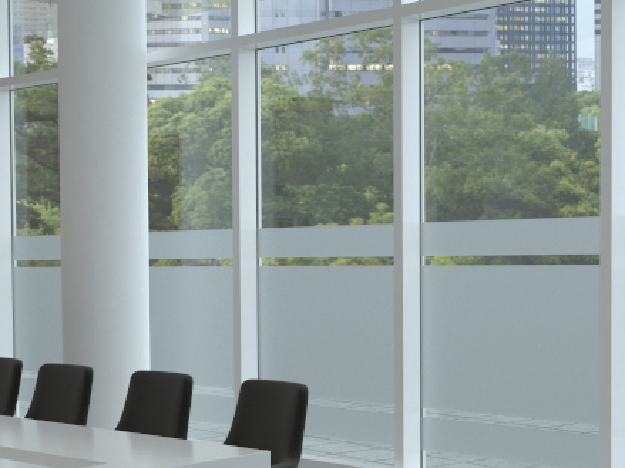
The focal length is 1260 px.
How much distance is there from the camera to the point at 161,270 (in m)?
10.2

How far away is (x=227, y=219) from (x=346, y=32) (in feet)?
5.89

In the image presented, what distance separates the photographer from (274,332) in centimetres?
928

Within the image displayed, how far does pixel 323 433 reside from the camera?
8904mm

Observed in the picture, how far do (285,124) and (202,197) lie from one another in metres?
1.04

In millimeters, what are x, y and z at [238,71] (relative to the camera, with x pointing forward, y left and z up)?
(9341, 537, 1179)

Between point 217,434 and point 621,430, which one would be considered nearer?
point 621,430

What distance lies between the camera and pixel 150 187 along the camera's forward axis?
10302mm

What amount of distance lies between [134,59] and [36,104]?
2.10m

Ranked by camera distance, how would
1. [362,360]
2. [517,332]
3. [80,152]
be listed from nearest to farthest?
[517,332], [362,360], [80,152]

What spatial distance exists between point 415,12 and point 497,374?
2369mm

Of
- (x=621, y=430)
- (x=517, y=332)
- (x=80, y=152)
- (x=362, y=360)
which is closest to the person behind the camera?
(x=621, y=430)

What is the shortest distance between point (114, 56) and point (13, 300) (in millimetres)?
3115

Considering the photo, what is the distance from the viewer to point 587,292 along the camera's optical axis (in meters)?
7.34

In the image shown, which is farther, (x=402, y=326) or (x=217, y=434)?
(x=217, y=434)

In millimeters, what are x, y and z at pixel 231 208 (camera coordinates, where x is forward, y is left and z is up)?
(9627, 612, 190)

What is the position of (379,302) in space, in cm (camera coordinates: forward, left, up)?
(855, -46, -47)

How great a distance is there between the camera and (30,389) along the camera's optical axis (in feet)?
37.4

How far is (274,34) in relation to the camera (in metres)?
9.08

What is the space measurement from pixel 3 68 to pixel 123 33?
2501 mm

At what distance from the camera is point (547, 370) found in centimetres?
754

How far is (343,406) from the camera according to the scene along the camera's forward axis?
877 centimetres
